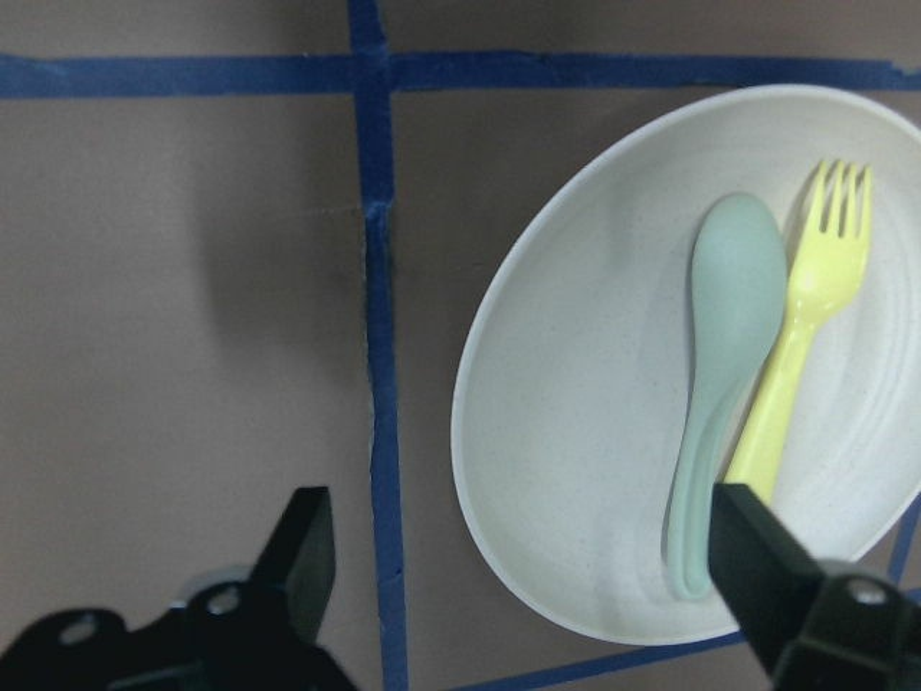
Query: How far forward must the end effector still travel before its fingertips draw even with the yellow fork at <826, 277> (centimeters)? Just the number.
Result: 7.8
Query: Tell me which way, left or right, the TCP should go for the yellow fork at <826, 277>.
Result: right
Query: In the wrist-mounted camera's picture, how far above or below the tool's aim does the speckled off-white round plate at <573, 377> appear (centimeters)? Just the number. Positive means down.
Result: -1.1
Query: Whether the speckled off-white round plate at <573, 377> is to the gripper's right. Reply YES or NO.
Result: YES.
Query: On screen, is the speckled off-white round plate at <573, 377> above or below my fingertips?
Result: Above.
